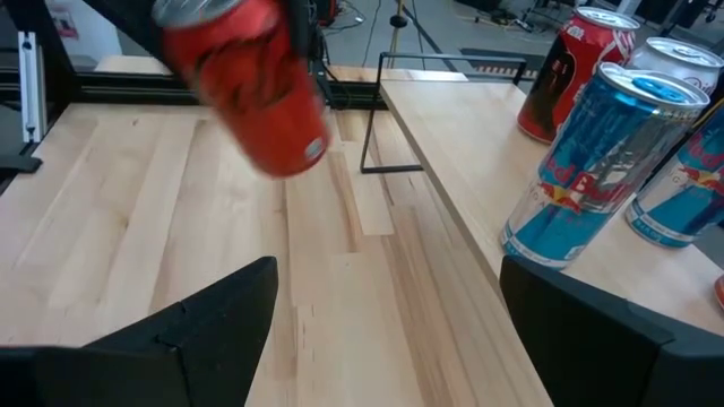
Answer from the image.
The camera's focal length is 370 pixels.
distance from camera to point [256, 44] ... 18.1 centimetres.
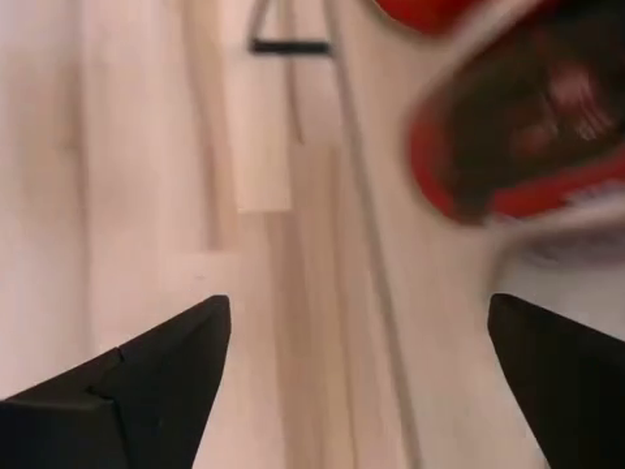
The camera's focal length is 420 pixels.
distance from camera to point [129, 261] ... 27.2 centimetres.
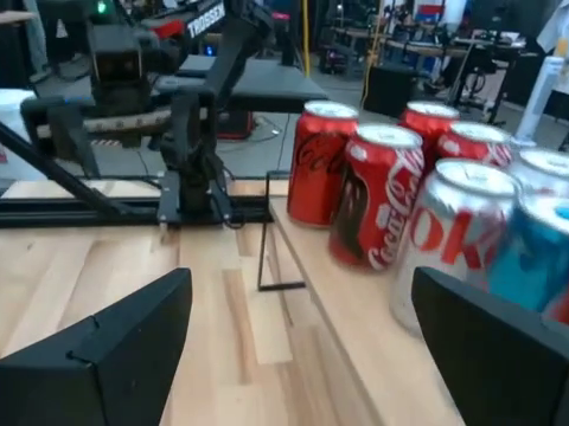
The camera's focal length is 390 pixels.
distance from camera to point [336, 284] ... 33.9 centimetres.
